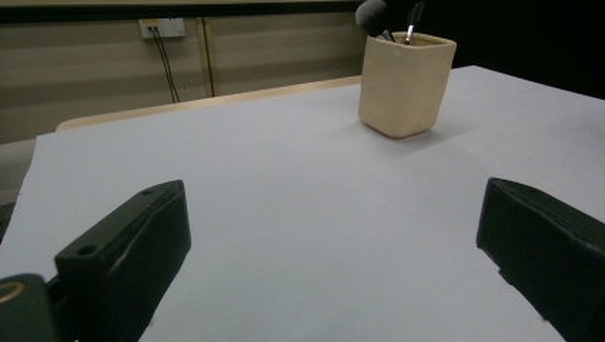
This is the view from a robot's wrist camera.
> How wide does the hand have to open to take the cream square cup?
97 millimetres
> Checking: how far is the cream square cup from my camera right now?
324 millimetres
